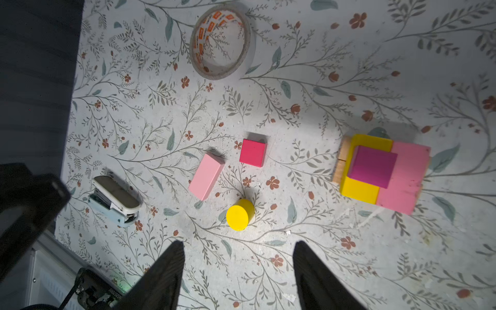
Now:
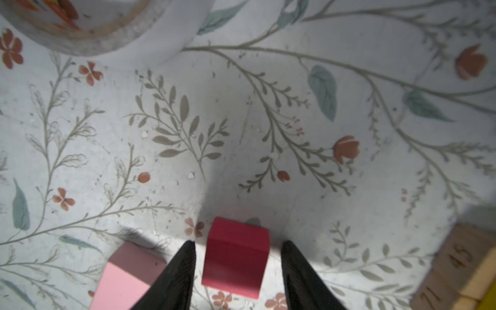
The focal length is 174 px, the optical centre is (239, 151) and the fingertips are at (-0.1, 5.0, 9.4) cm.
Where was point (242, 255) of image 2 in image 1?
[255, 151]
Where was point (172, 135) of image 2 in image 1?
[233, 107]
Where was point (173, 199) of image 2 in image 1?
[231, 133]
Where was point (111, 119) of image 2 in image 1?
[213, 103]
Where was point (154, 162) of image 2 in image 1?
[226, 118]
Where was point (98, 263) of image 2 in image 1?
[196, 165]
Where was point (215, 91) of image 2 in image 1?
[249, 91]
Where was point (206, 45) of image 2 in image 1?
[247, 77]
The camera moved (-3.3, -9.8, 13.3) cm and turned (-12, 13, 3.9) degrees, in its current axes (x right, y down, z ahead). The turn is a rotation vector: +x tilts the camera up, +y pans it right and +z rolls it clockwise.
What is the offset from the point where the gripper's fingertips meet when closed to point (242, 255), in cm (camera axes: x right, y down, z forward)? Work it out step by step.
Same point in image 1: (255, 151)
Lens distortion: small
With the camera's turn undone = (255, 151) rotated by (12, -13, -3.9) degrees = (214, 114)
Shift in y = 114 − 255 = -141 px
Pixels from centre = 114 − 151 = -37 px
Depth = (focal length × move down − pixels from centre × move ahead) / shift = (174 × (-9.8) − (-37) × 13.3) / (-141) = (-1705.2 − (-492.1)) / (-141) = -1213.1 / (-141) = 8.6 cm
Right of the camera ≈ 0.2 cm
Down from the camera ≈ 4.9 cm
Offset = (right, down, depth) − fingertips = (0.2, 4.9, 8.6) − (-0.1, 5.0, 9.4) = (0.3, -0.1, -0.8) cm
Between the fingers? yes
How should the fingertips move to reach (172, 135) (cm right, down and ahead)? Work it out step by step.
Same point in image 1: (233, 107)
Lens distortion: small, but non-square pixels can throw off triangulation
Depth by eye ≈ 8.9 cm
Right of the camera = (x − centre x) × depth / focal length = (172 − 239) × 8.9 / 174 = -3.4 cm
Down from the camera = (y − centre y) × depth / focal length = (135 − 151) × 8.9 / 174 = -0.8 cm
Offset = (right, down, depth) − fingertips = (-3.4, -0.8, 8.9) − (-0.1, 5.0, 9.4) = (-3.3, -5.8, -0.5) cm
Between the fingers? no
